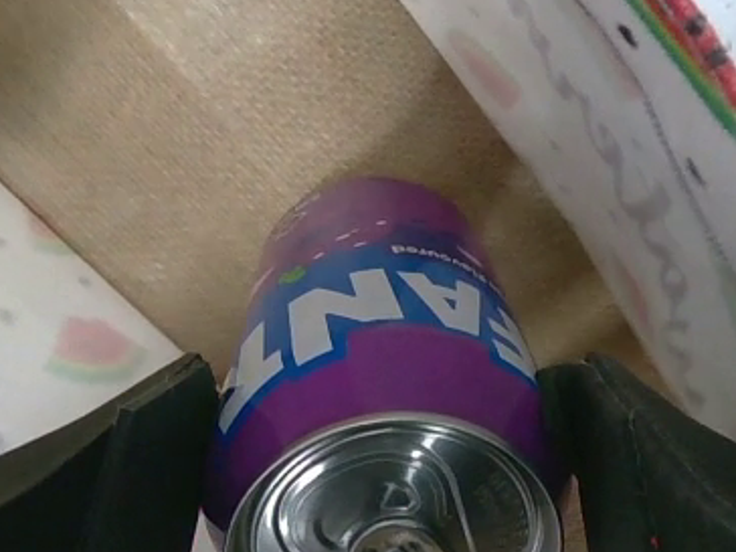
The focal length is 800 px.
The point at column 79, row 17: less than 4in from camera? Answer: Nope.
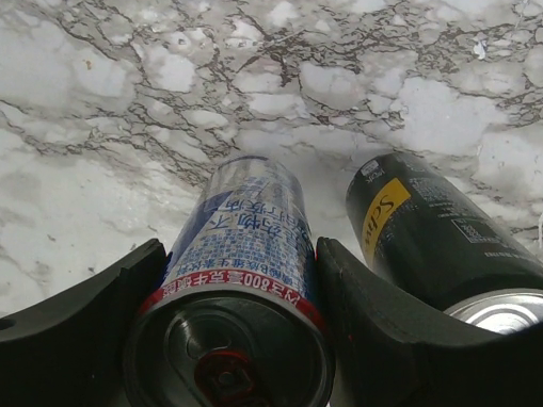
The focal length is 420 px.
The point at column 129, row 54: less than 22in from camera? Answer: Yep.
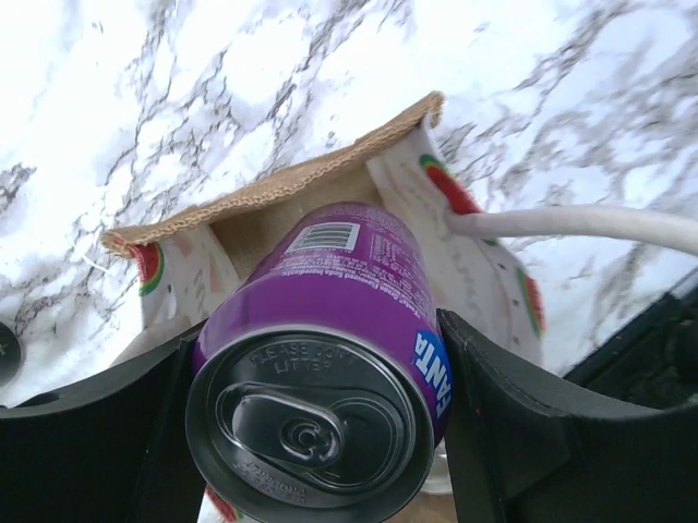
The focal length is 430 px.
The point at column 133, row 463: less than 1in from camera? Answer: Nope.
